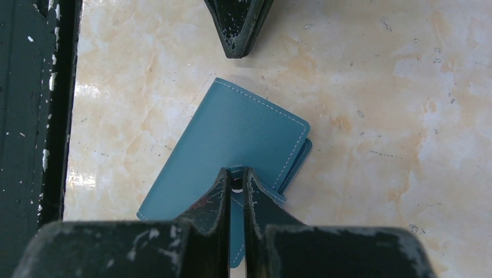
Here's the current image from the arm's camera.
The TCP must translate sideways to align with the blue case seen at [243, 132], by 0.002 m to the right.
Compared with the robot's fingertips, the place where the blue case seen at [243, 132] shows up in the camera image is higher.
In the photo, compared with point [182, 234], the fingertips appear higher.
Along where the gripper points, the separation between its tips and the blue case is 0.023 m.
